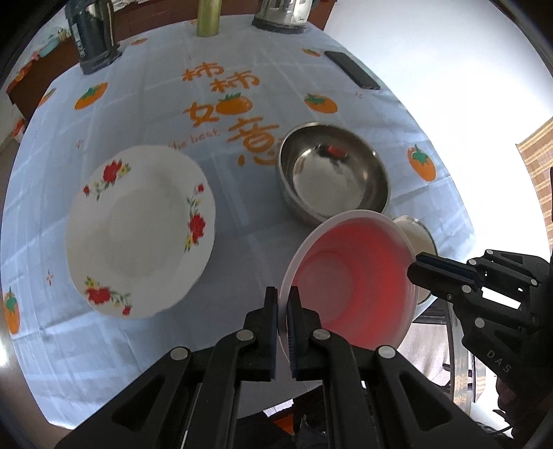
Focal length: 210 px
Input: Camera distance of the spot at pixel (183, 122)? Roughly is fine.
Output: That's 25 centimetres.
Input: closest to cam between the pink plastic bowl at (349, 280) and the steel bowl at (331, 172)?
Output: Pretty sure it's the pink plastic bowl.
Input: How far into the scene is the table at (145, 110), counting from the camera? Roughly is fine.
Output: Close to 24 centimetres.
Input: Quick one: depth of the spot at pixel (270, 144)? Roughly is fine.
Output: 26 centimetres from the camera.
